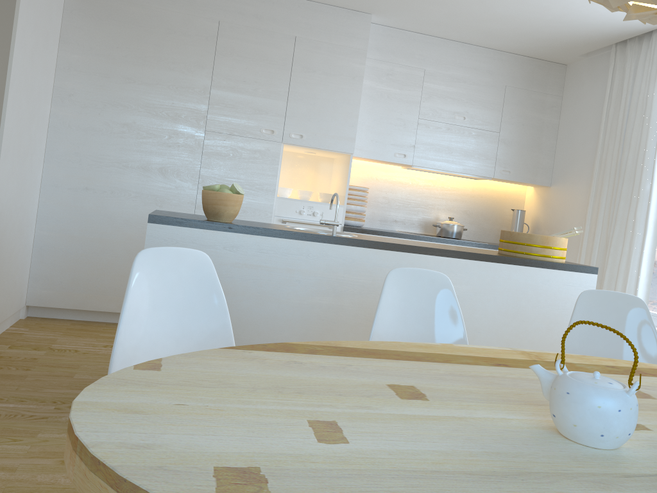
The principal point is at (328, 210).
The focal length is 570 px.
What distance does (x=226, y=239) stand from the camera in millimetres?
2655

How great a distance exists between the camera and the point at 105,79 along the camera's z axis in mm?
4184

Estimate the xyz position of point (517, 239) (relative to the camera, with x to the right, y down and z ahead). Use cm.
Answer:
(107, 16, 322)

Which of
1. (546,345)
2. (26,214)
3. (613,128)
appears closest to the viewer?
(546,345)

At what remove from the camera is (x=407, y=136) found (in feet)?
16.3

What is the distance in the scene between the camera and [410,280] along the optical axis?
2.14 metres

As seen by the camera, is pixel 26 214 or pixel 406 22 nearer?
pixel 26 214

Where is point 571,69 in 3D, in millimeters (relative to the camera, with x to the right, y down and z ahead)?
(2246, -1303, 5252)

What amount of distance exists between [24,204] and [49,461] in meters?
2.13

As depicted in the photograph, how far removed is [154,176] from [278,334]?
6.82 feet

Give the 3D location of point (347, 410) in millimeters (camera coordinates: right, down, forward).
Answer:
(34, 359, 1021)

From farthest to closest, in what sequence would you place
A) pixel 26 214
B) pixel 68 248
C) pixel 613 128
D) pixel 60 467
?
1. pixel 613 128
2. pixel 68 248
3. pixel 26 214
4. pixel 60 467

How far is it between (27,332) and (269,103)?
2.36 metres

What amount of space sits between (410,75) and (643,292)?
2505 millimetres

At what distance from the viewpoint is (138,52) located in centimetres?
423

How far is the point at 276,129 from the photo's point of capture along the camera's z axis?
4.50 metres

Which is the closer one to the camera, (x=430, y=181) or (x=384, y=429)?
(x=384, y=429)

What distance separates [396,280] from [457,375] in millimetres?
778

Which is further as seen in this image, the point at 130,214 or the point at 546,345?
the point at 130,214

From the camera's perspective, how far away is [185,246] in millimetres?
2613

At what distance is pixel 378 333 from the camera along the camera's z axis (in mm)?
2037

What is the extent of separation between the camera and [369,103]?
16.0 ft

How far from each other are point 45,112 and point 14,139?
2.24 feet
